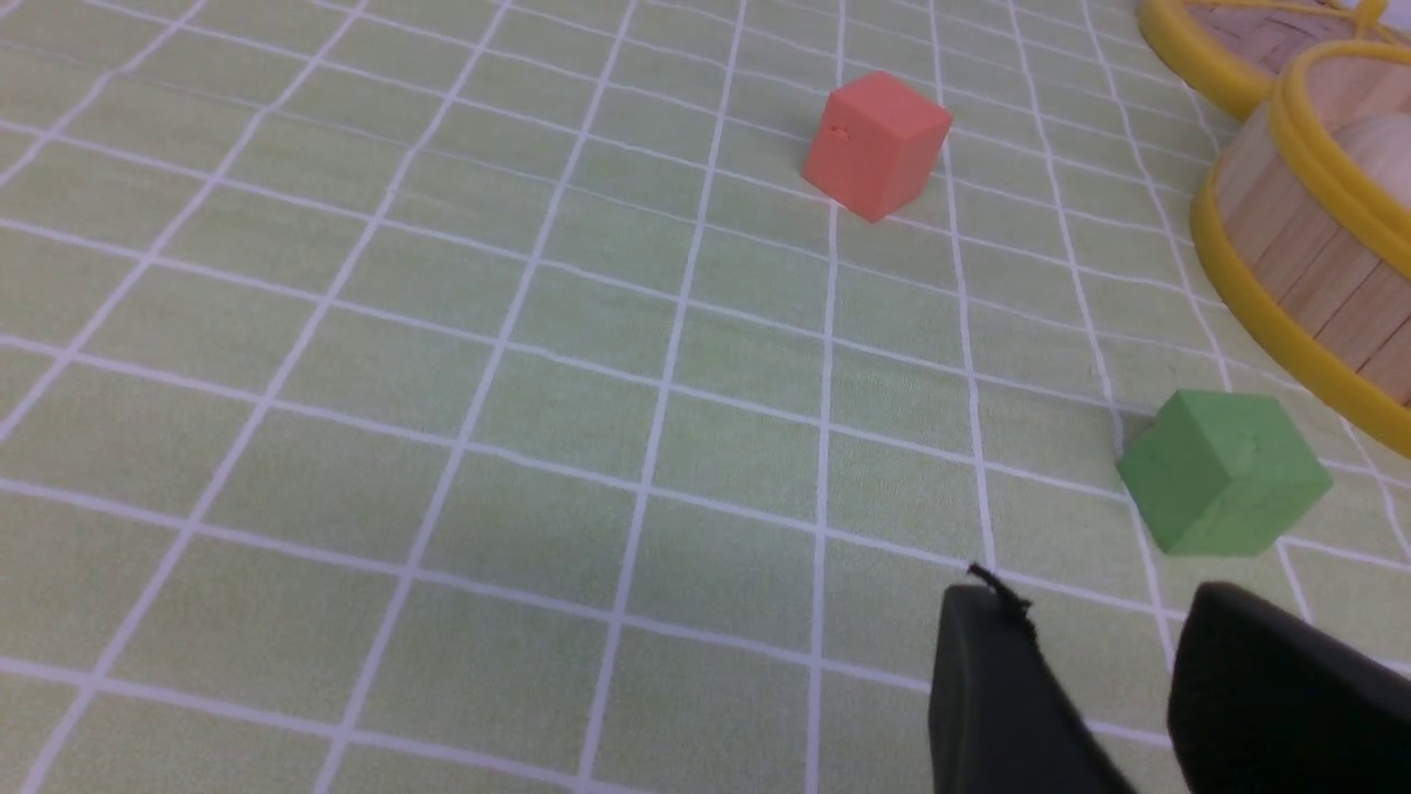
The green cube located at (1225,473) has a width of 0.050 meters.
